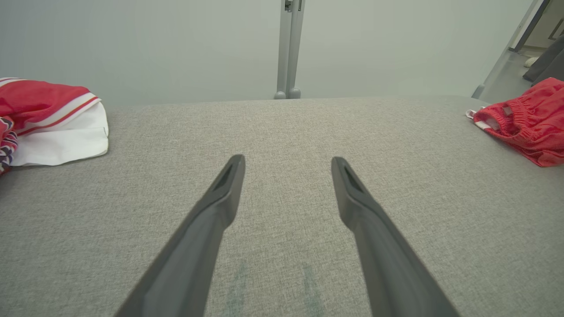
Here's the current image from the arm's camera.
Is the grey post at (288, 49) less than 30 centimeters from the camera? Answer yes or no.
No
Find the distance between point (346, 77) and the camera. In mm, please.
732 millimeters
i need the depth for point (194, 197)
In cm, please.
19.0 centimeters
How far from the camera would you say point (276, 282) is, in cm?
14.4 centimeters
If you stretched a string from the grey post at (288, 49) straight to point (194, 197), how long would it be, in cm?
55.2 centimeters
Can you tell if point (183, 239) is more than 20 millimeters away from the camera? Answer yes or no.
Yes
